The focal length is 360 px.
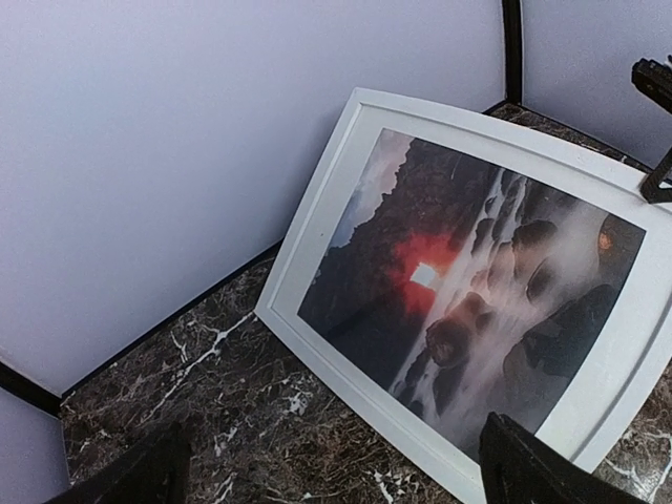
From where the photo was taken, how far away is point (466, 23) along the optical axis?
0.564 meters

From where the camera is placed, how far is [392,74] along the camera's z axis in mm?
548

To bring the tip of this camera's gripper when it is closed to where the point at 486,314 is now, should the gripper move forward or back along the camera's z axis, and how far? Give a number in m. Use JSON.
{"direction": "forward", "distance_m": 0.207}

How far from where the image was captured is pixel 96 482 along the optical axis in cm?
5.6

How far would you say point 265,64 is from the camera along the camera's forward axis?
0.438 m

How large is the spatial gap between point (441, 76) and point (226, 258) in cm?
51.6

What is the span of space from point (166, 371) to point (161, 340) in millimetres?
60

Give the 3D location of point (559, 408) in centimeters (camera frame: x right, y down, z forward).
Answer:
(19.4, 13.0, 23.9)

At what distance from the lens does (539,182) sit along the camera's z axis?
28.2cm

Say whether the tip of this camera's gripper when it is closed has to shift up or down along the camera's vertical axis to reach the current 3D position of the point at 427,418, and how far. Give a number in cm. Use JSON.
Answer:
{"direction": "down", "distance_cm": 10.6}

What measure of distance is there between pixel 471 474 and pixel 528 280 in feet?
0.615

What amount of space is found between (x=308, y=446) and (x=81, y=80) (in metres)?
0.500

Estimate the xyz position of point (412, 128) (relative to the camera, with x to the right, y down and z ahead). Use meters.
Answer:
(0.096, -0.141, 0.383)

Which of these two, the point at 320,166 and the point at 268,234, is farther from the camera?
the point at 268,234

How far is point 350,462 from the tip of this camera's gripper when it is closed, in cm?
30.0

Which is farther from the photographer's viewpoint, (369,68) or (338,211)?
(369,68)

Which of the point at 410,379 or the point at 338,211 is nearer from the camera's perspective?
the point at 410,379

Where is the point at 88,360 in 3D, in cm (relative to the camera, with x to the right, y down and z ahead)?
(-42.3, 19.0, 52.4)

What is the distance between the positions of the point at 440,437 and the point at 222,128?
0.456m

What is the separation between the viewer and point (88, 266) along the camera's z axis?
44.8 cm

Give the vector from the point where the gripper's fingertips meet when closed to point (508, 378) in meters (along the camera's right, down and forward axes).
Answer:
(0.157, 0.056, 0.184)

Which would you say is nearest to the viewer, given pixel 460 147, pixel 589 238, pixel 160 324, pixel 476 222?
pixel 589 238

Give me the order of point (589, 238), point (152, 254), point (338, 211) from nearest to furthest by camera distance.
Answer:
point (589, 238), point (338, 211), point (152, 254)

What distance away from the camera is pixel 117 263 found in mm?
472

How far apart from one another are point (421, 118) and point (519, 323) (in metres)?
0.241

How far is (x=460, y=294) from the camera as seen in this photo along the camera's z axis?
31.9 cm

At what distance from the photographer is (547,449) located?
0.066m
